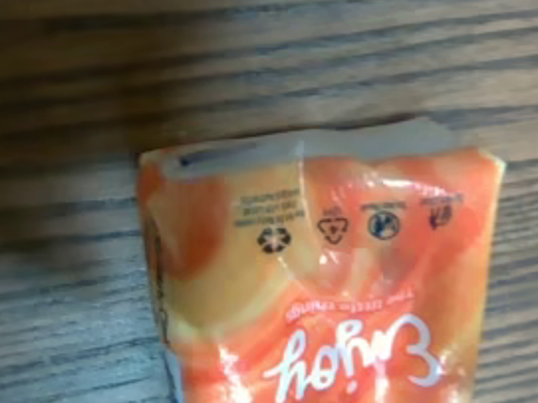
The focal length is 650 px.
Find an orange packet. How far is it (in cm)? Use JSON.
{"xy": [316, 227], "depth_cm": 8.9}
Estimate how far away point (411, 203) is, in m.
0.092
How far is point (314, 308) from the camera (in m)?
0.093
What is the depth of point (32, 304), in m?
0.113
